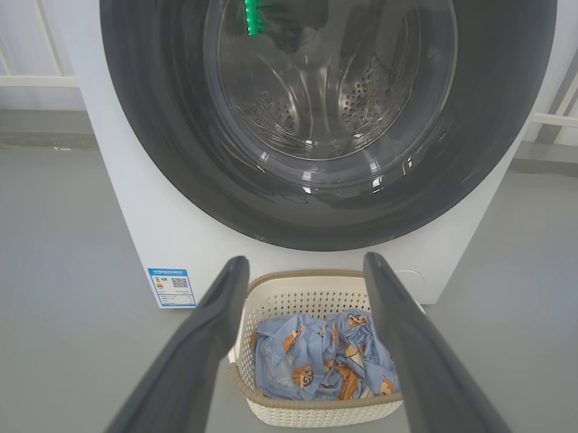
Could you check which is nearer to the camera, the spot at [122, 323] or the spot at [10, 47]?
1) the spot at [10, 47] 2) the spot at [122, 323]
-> 2) the spot at [122, 323]
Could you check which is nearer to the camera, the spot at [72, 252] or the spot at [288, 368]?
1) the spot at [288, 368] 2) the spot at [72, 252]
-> 1) the spot at [288, 368]
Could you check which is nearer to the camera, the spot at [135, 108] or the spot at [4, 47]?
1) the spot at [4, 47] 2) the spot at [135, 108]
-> 2) the spot at [135, 108]
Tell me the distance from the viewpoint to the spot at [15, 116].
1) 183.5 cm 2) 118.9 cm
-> 2) 118.9 cm
